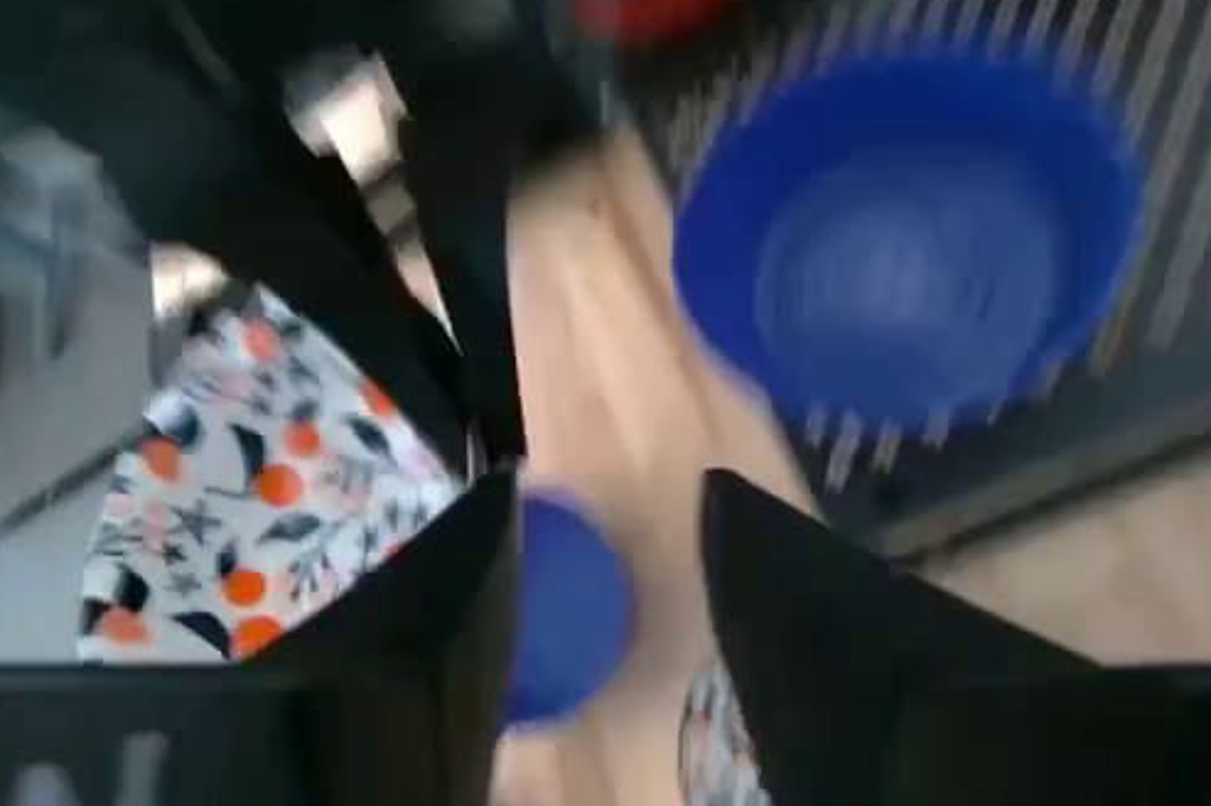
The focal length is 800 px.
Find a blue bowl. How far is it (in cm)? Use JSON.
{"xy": [910, 219], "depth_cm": 25.8}
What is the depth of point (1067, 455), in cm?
21.8
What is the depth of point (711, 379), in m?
0.42
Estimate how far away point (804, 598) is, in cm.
7.2
